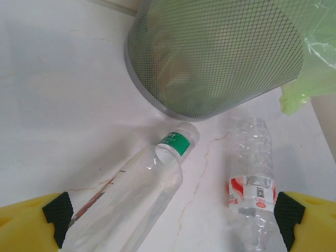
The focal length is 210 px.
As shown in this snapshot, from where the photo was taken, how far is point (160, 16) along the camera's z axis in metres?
0.240

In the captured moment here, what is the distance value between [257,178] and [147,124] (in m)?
0.179

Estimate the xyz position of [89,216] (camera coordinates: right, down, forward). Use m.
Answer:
(-0.067, 0.076, 0.173)

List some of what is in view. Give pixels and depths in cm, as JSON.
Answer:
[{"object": "red-and-white-labelled bottle", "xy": [252, 178], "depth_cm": 30.1}, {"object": "green-banded bottle", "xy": [152, 188], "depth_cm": 20.9}]

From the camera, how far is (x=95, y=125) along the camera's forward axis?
26.3cm

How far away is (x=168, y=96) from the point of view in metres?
0.292

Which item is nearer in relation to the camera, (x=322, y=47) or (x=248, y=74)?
(x=322, y=47)

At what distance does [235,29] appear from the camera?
0.588 feet

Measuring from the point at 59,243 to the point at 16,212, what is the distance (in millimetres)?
25

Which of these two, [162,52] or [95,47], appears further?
[95,47]

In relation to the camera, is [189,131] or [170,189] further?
[189,131]

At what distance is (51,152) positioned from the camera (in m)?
0.227

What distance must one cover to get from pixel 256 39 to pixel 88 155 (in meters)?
0.215

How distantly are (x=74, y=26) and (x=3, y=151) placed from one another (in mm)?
197

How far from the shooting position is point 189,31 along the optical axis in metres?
0.206

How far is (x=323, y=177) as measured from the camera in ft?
1.694

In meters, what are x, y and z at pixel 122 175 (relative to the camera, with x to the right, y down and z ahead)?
(-0.045, 0.050, 0.205)

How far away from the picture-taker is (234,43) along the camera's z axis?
190mm
